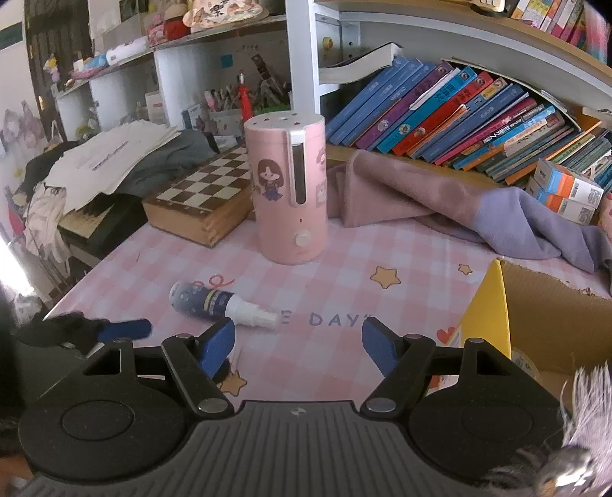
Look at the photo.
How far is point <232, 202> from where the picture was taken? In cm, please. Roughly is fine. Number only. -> 38
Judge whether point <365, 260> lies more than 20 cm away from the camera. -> yes
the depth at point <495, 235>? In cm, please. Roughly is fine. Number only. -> 32
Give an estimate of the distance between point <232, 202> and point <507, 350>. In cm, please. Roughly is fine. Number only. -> 35
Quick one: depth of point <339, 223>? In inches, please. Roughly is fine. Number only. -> 16
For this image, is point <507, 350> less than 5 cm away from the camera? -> no
